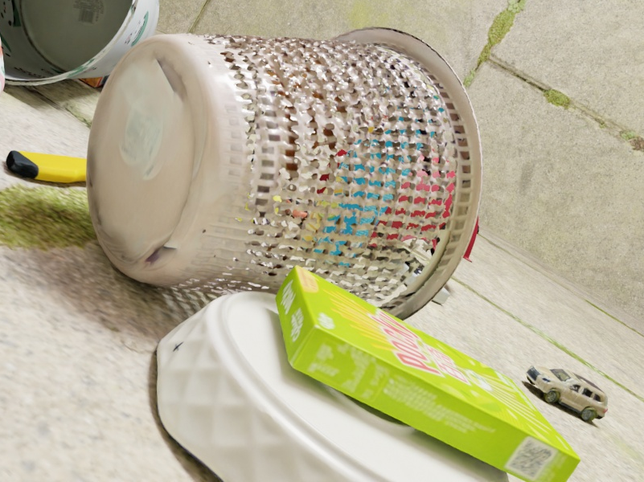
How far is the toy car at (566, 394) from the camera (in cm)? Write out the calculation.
Edge pixels: (527, 370), (607, 410)
Actual size parallel to the image plane ≈ 9.3 cm
Size in pixels = √((607 − 527)² + (410 − 370)²) = 89 px
Focal length ≈ 740 px
Depth = focal length × actual size ÷ size in pixels = 740 × 9.3 ÷ 89 = 77.3 cm
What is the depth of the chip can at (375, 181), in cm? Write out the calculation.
Edge pixels: (381, 84), (381, 251)
Actual size parallel to the image plane ≈ 17.7 cm
Size in pixels = 251 − 84 = 167 px
Depth = focal length × actual size ÷ size in pixels = 740 × 17.7 ÷ 167 = 78.4 cm
